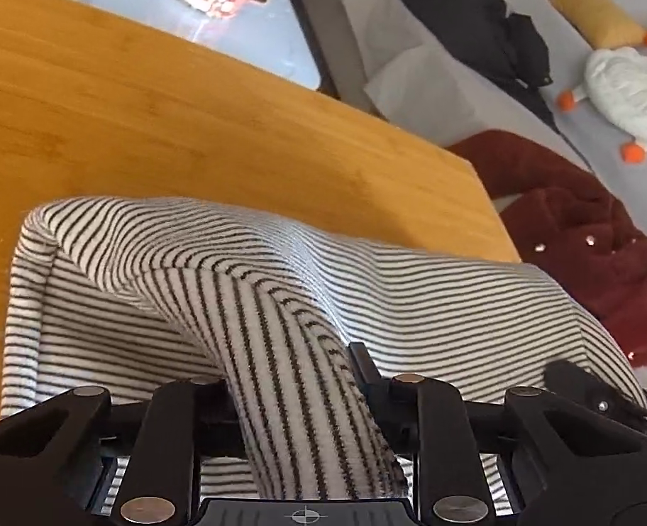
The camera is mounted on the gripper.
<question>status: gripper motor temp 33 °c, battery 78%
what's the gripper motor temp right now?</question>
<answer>the gripper motor is at 33 °c.</answer>
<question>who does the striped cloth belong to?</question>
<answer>i can't tell who owns it from a photo.</answer>
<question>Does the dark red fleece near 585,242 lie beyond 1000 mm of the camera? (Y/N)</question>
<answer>N</answer>
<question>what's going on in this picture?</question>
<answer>a black gripper is holding a piece of striped fabric at a wooden tabletop, with some clothes and a plush toy lying in the background.</answer>
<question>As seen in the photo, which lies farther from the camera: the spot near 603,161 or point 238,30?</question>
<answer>the spot near 603,161</answer>
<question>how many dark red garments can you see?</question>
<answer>just one</answer>
